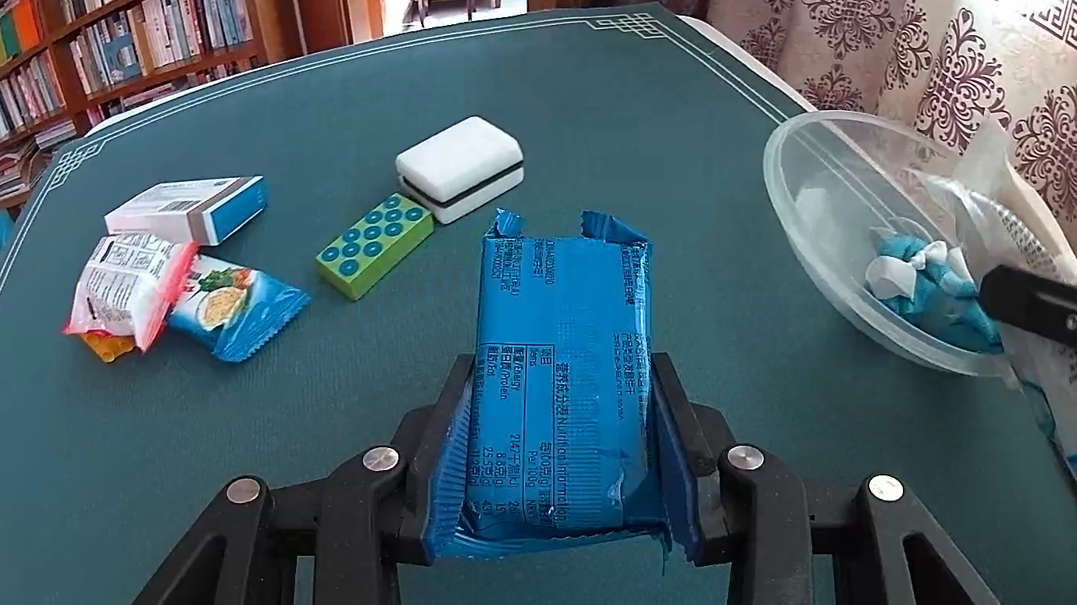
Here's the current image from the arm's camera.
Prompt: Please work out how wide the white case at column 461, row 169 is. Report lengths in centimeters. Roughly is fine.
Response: 7 centimeters

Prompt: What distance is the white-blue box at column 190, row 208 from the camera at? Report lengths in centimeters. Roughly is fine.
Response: 20 centimeters

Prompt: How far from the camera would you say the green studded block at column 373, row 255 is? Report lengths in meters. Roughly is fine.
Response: 0.22 meters

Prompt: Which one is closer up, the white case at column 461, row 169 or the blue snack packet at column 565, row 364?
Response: The blue snack packet

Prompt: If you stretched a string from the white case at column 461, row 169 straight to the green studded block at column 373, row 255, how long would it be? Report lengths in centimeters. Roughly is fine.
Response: 7 centimeters

